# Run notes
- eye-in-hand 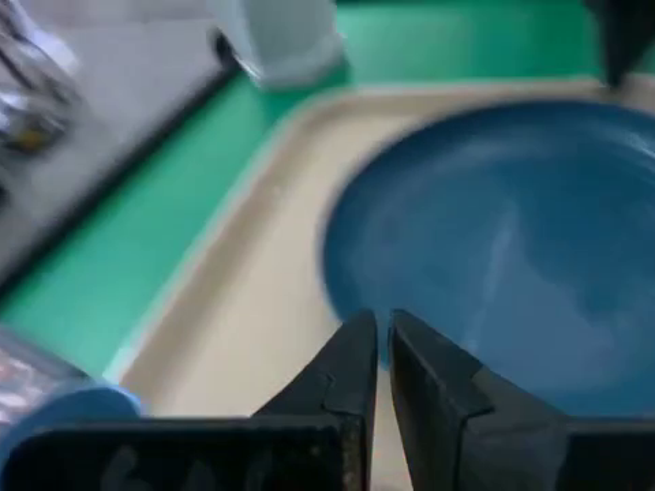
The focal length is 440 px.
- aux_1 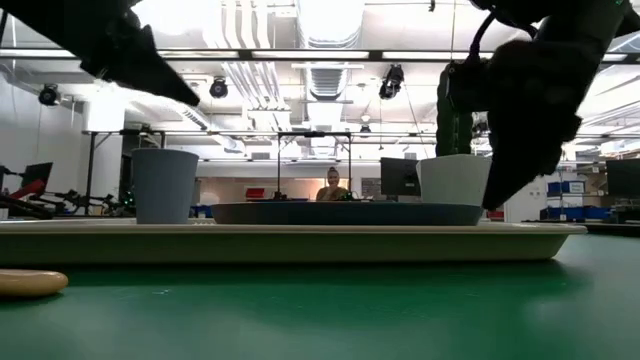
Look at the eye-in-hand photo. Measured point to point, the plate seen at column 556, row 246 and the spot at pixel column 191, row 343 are 271 mm apart.
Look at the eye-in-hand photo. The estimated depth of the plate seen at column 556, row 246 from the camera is 293 mm.
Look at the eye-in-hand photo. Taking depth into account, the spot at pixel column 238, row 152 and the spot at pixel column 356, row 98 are 151 mm apart.
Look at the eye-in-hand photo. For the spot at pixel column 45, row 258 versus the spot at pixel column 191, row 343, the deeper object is the spot at pixel column 45, row 258.
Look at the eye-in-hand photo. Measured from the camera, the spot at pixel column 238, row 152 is 524 mm away.
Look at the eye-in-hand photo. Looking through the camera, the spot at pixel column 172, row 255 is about 419 mm away.
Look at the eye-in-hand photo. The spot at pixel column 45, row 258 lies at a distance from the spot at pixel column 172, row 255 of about 147 mm.
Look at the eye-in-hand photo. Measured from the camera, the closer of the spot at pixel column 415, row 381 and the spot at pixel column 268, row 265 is the spot at pixel column 415, row 381.
